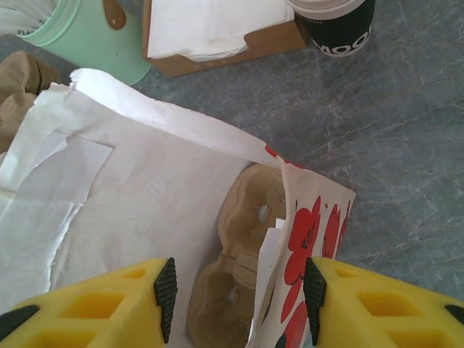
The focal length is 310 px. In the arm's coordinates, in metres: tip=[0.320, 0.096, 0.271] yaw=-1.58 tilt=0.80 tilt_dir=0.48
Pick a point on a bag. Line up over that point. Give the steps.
Bag: at (139, 188)
Spot straight below the gripper: (349, 240)
Offset right in the image: about -0.118 m
Offset up in the image: about 0.040 m
Image right, in the arm's axes = (cos(yaw), sin(yaw)) = (cos(-1.58), sin(-1.58)) = (-0.009, -1.000)
Image up, in the arm's axes = (-sin(yaw), cos(yaw)) = (1.000, -0.009)
Move = offset right * image right + offset up * image up = -0.118 * (-0.009, -1.000) + 0.040 * (1.000, -0.009) = (0.041, 0.118) m
New position = tip + move = (0.320, 0.096) + (0.041, 0.118) = (0.361, 0.214) m
Distance to move = sqrt(0.041^2 + 0.118^2) = 0.125 m
Already lined up (within 0.02 m)? 0.125 >= 0.02, so no
